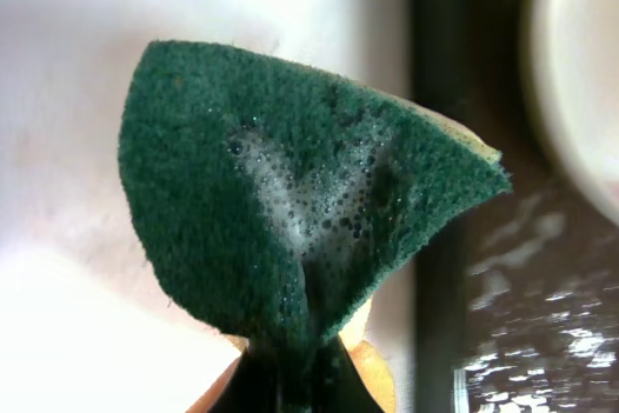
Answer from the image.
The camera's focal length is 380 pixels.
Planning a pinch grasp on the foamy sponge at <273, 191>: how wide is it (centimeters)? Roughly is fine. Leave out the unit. 7
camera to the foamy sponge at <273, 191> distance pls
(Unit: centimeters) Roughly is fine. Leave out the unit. 8
